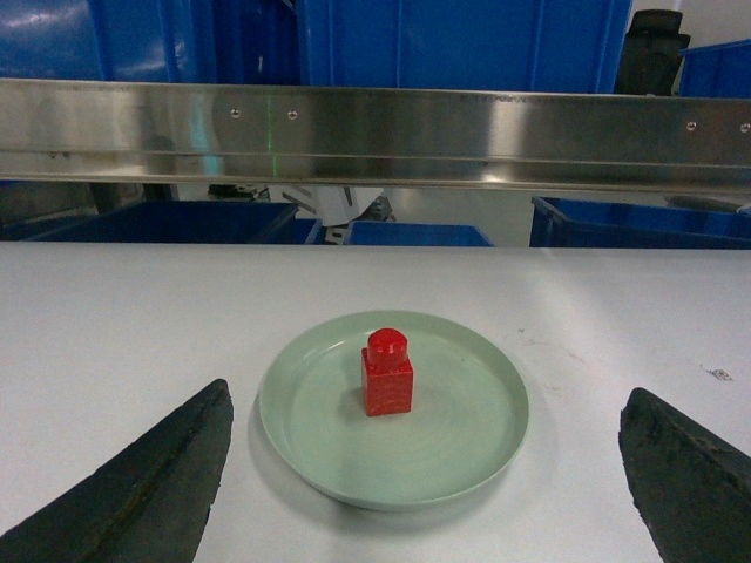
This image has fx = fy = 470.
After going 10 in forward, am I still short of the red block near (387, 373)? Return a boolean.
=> False
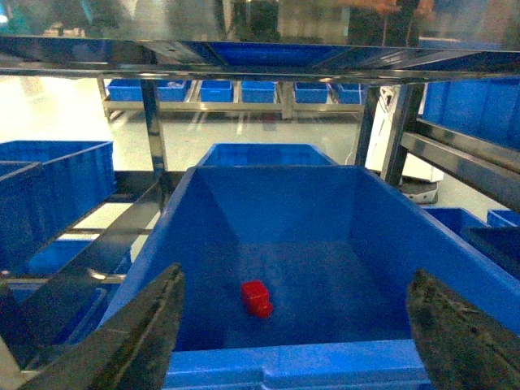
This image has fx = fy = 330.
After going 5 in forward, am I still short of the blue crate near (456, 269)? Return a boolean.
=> True
